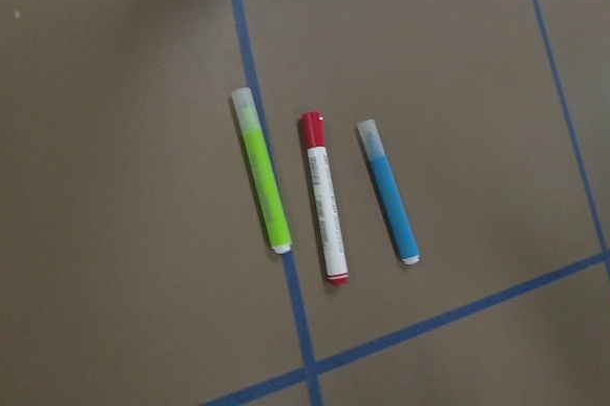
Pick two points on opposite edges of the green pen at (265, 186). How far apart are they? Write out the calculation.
Physical size ≈ 13.3 cm
Edge pixels: (240, 88), (283, 252)
Size in pixels = sqrt((283 - 240)^2 + (252 - 88)^2) = 170 px
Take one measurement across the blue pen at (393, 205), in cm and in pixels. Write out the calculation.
Physical size ≈ 13.1 cm
Edge pixels: (366, 120), (412, 263)
Size in pixels = sqrt((412 - 366)^2 + (263 - 120)^2) = 150 px
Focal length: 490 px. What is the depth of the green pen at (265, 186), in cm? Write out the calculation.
Distance from the camera = focal length * physical size / size in pixels = 490 * 13.3 / 170 = 38.3 cm
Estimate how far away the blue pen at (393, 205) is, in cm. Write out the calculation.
Distance from the camera = focal length * physical size / size in pixels = 490 * 13.1 / 150 = 42.8 cm
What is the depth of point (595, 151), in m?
0.60
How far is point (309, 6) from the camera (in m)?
0.45
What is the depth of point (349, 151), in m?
0.43
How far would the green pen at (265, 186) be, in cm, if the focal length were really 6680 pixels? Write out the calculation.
Distance from the camera = focal length * physical size / size in pixels = 6680 * 13.3 / 170 = 522.6 cm
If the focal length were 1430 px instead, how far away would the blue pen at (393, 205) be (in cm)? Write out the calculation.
Distance from the camera = focal length * physical size / size in pixels = 1430 * 13.1 / 150 = 124.9 cm
